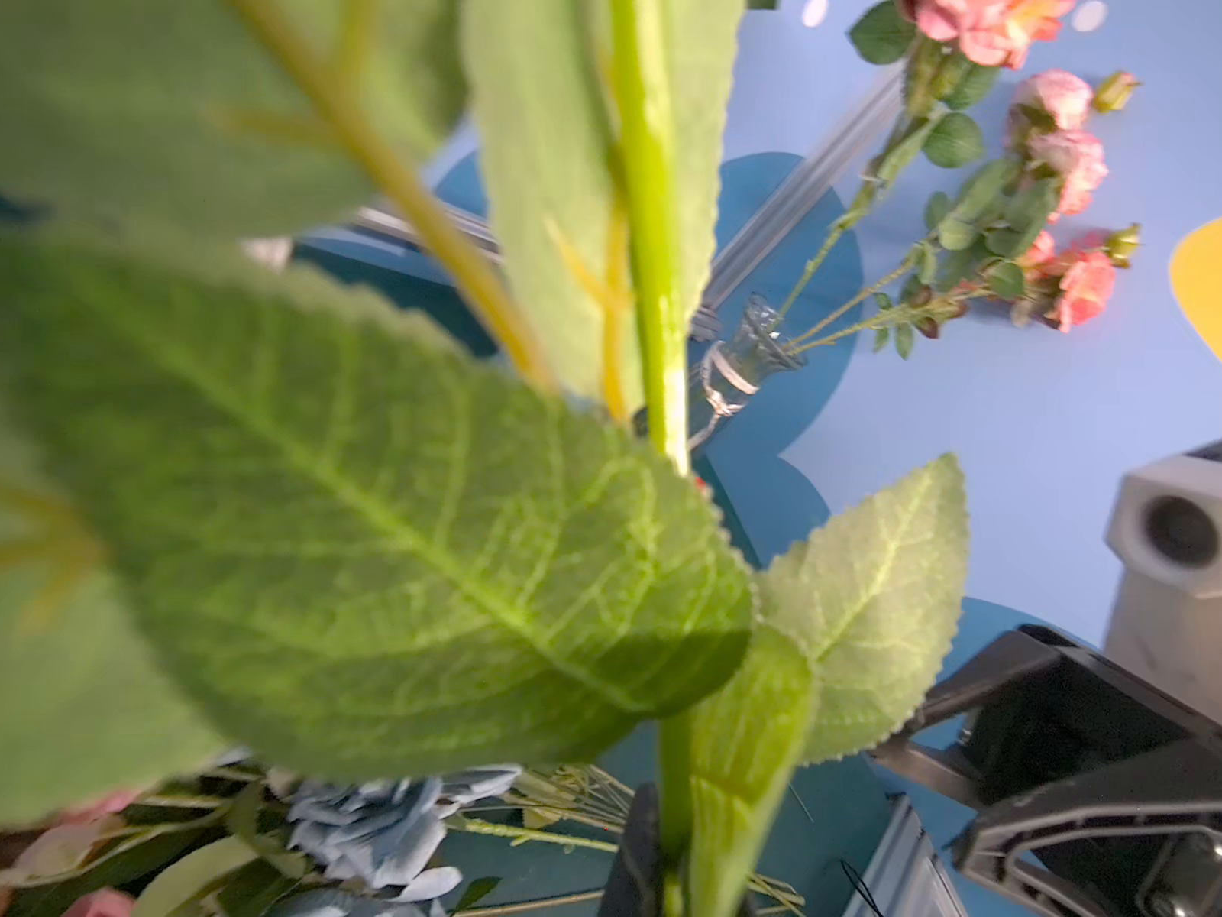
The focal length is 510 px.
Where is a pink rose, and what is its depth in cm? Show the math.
Location: (1055, 90)
Edge pixels: (1028, 79), (1088, 114)
Apparent size = sqrt((1088 - 1028)^2 + (114 - 79)^2) = 69 px
Actual size ≈ 6.3 cm
Distance from the camera = focal length * actual size / apparent size = 510 * 6.3 / 69 = 46.6 cm
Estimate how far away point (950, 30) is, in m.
0.255
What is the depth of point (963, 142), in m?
0.340
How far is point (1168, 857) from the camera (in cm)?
15.2
